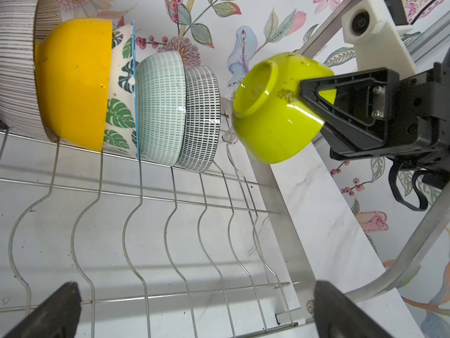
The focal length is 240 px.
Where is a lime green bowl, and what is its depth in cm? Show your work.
Pixel: (276, 123)
Edges: (234, 98), (318, 116)
Size in pixels = sqrt((318 - 234)^2 + (116 - 98)^2) = 86 px
True size ≈ 8.4 cm
Depth = focal length * true size / size in pixels = 240 * 8.4 / 86 = 23.4 cm
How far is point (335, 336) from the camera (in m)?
0.08
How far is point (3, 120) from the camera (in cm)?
18.1
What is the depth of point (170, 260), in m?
0.24
